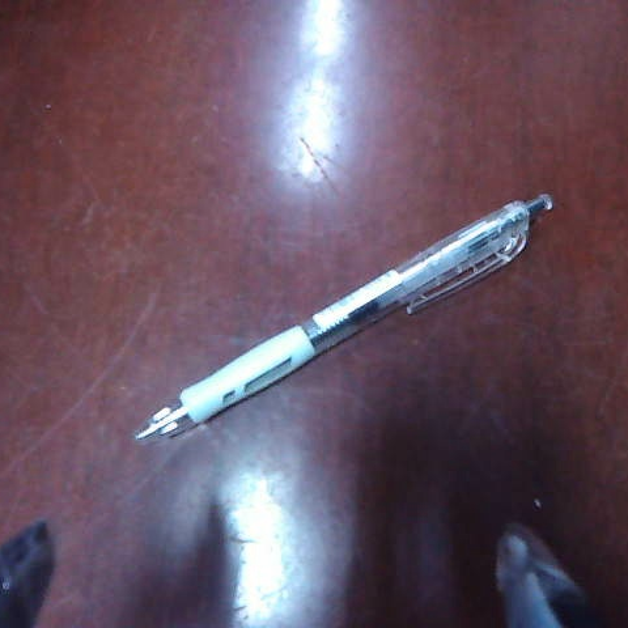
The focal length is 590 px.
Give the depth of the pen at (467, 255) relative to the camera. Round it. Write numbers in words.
Eighteen centimetres.
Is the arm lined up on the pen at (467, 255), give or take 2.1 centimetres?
No.
